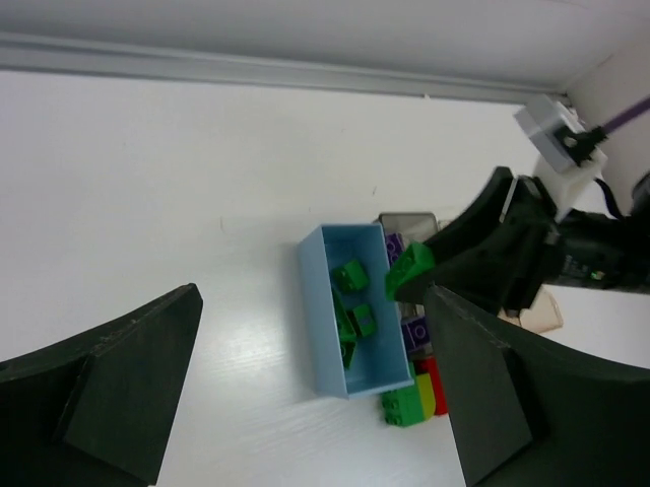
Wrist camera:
the spot at 429,438 camera distance:
46 centimeters
depth at the spot at 352,98:
56 centimeters
estimated depth of the spot at 77,439:
8 centimeters
distance camera to the spot at 181,150:
43 centimeters
